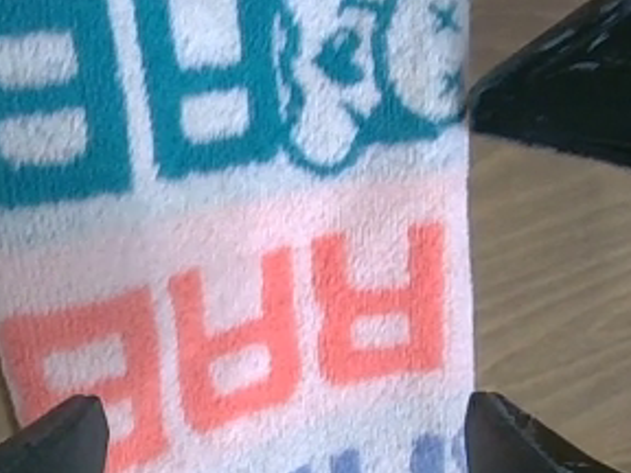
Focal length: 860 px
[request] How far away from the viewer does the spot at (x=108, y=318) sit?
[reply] Depth: 178 mm.
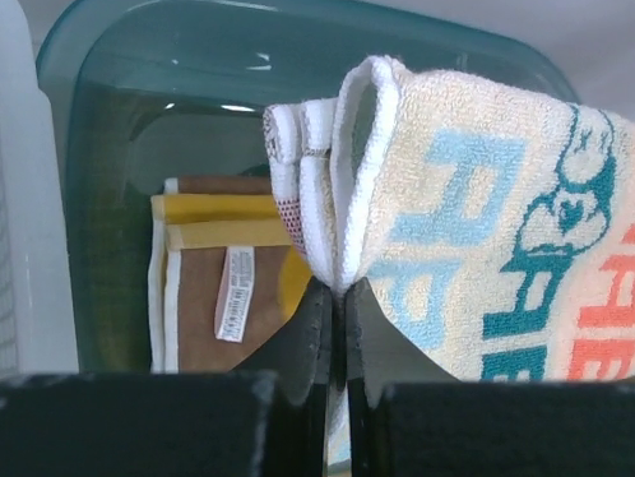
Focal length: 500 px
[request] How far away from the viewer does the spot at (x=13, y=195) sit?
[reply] Depth: 178 mm.
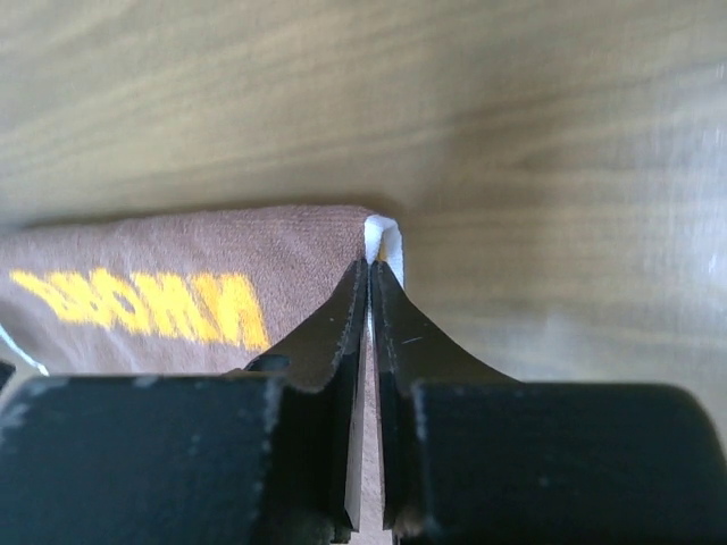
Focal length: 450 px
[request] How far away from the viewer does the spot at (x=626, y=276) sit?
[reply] Depth: 139 mm.
